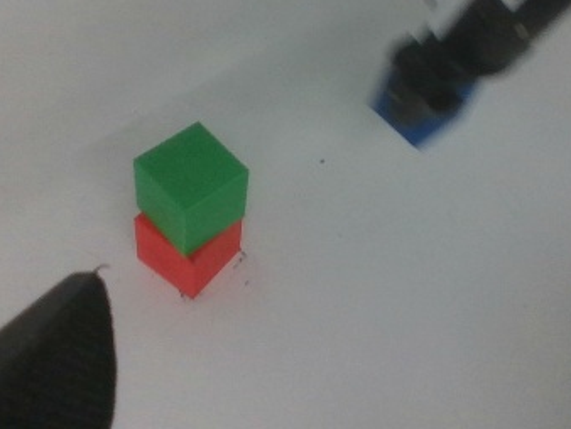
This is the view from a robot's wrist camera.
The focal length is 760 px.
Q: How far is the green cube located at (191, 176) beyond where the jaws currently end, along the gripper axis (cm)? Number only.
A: 30.5
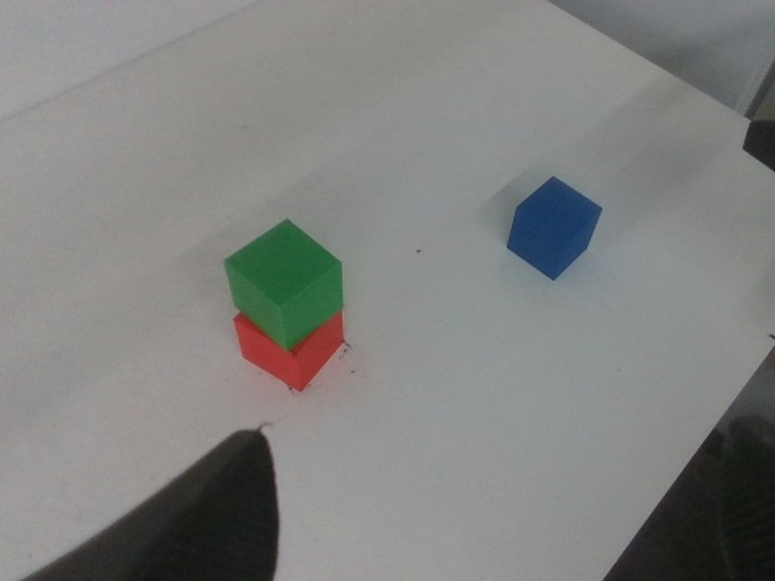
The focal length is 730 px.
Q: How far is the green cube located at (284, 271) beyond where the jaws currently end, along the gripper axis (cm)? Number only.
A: 30.6
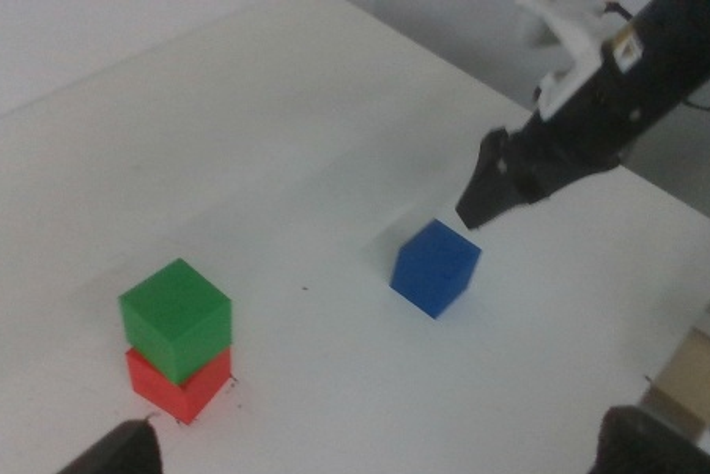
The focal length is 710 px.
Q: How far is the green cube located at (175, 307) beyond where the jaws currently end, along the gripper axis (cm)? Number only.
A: 30.2
